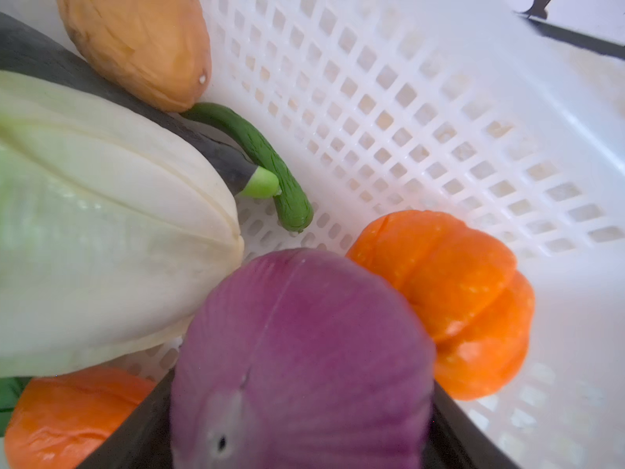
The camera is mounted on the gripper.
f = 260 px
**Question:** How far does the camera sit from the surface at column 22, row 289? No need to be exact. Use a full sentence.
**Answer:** The surface at column 22, row 289 has a depth from the camera of 0.06 meters.

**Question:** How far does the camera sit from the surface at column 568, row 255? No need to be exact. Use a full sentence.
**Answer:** The surface at column 568, row 255 has a depth from the camera of 0.12 meters.

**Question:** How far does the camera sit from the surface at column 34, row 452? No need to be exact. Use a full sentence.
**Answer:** The surface at column 34, row 452 has a depth from the camera of 0.09 meters.

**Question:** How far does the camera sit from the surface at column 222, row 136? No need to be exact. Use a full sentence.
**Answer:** The surface at column 222, row 136 has a depth from the camera of 0.15 meters.

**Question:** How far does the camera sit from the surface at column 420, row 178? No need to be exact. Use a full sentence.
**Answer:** The surface at column 420, row 178 has a depth from the camera of 0.13 meters.

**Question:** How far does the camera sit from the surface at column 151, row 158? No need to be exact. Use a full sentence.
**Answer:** The surface at column 151, row 158 has a depth from the camera of 0.08 meters.

